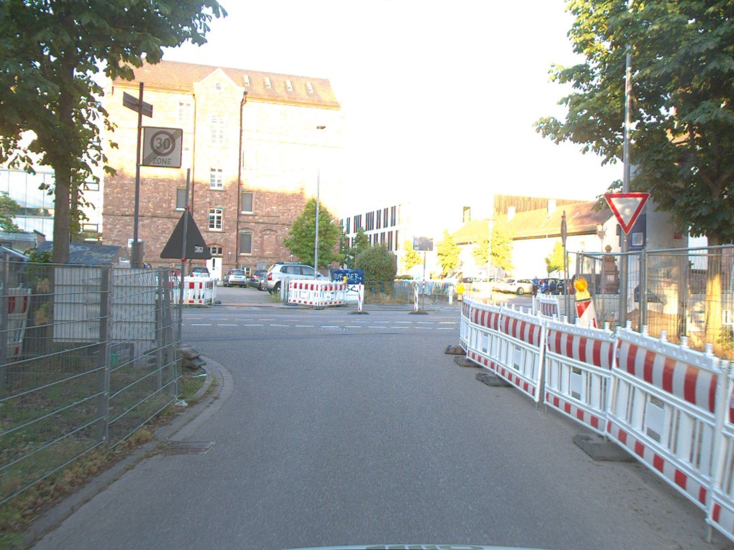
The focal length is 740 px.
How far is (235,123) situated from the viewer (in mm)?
70960

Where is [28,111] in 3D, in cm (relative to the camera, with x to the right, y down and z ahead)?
(-380, -176, 840)

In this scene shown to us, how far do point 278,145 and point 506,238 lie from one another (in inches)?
954

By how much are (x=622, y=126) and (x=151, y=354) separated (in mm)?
10905

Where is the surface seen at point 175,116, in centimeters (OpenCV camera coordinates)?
(-1795, -1425, 7000)

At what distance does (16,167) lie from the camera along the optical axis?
10673 millimetres

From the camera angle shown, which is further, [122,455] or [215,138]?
[215,138]

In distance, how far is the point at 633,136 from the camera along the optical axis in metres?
14.5

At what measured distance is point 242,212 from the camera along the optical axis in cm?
7191

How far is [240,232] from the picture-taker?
7179cm

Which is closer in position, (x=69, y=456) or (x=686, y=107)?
(x=69, y=456)

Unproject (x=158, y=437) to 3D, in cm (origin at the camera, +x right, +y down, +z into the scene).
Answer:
(-208, 155, 745)

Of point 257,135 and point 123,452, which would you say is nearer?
point 123,452

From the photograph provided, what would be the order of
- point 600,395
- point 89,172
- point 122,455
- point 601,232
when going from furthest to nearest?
point 601,232 > point 89,172 > point 600,395 > point 122,455

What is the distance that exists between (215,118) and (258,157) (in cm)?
530

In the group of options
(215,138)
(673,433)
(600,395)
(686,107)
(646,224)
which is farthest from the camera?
(215,138)

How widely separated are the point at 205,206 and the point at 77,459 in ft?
217

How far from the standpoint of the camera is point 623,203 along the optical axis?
13457 millimetres

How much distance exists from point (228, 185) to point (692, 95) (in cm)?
6039

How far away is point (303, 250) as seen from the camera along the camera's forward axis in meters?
65.9

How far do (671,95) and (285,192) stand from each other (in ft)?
197

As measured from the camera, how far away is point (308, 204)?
66363mm

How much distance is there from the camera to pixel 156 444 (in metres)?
7.08
